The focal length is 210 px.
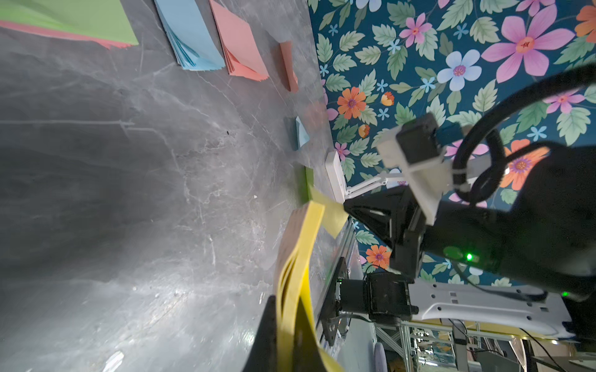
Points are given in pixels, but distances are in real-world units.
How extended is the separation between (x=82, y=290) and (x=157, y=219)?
0.053m

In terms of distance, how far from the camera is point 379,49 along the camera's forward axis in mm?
594

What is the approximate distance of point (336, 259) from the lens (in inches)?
20.60

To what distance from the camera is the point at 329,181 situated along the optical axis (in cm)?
56.0

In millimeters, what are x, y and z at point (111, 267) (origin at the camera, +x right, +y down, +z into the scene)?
(-107, 46, 126)

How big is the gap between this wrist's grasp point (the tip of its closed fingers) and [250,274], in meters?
0.151

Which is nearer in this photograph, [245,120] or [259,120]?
[245,120]

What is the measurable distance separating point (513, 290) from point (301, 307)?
0.436 meters

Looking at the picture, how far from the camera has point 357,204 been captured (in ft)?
0.890

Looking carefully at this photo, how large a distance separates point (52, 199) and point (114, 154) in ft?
0.128

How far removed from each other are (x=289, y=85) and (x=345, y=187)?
327mm

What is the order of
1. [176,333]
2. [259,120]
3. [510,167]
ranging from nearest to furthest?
1. [176,333]
2. [259,120]
3. [510,167]

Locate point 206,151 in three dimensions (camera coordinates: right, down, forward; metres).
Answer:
(-0.079, -0.033, 0.202)

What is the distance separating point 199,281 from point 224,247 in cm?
3.7

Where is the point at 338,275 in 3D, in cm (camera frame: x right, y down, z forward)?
(12.1, 19.6, 49.7)

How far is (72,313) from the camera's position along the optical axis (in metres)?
0.109

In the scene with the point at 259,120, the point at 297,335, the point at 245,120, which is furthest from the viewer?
the point at 259,120

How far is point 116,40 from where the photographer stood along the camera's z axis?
0.140m

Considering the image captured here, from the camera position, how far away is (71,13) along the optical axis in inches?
4.68

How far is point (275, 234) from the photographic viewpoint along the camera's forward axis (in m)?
0.291

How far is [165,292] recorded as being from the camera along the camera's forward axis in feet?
0.497

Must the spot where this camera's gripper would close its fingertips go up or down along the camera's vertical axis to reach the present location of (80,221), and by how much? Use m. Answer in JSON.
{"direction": "up", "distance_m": 0.033}

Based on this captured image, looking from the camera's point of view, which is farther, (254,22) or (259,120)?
(254,22)

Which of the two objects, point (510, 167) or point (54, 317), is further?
point (510, 167)

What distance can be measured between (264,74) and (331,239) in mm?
371

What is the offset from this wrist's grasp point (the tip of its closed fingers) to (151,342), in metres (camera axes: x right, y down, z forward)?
(-0.092, 0.047, 0.044)

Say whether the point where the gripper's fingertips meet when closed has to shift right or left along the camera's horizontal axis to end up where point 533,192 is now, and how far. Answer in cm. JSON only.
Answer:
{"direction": "right", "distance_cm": 15.9}
